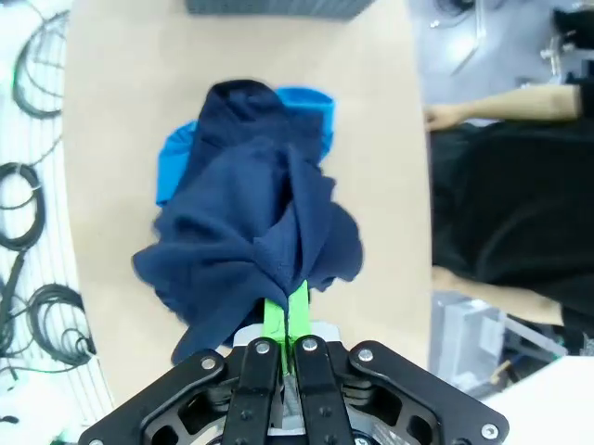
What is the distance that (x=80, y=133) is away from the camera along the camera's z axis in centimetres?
42.1

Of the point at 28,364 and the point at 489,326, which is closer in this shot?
the point at 28,364

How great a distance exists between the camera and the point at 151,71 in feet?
1.43

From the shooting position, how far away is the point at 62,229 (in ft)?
1.81

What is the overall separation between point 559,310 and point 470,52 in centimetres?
161.2

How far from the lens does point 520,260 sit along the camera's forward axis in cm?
49.8

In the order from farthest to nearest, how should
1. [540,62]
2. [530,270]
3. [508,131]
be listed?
[540,62], [508,131], [530,270]

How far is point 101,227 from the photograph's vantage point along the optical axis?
0.45 m

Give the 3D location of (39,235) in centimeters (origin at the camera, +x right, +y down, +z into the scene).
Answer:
(-51.5, 1.0, 53.9)

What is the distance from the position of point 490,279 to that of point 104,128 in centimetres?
72.6

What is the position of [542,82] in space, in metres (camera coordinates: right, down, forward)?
(1.649, -0.996, 1.682)

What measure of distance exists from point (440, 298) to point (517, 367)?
784mm

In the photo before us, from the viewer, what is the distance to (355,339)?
0.56 m

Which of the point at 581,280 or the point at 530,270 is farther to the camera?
the point at 530,270

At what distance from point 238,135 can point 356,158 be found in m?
0.21

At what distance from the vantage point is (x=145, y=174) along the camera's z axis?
45.4 centimetres

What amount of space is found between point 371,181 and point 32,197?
644 millimetres

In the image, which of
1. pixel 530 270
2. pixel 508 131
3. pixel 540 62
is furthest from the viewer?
pixel 540 62

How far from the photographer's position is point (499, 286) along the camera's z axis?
0.58 meters

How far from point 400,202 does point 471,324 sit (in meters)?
1.56

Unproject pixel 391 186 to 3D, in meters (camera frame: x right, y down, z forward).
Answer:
(0.156, -0.073, 0.543)

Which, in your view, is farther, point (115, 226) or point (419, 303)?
point (419, 303)

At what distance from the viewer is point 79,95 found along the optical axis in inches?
16.20
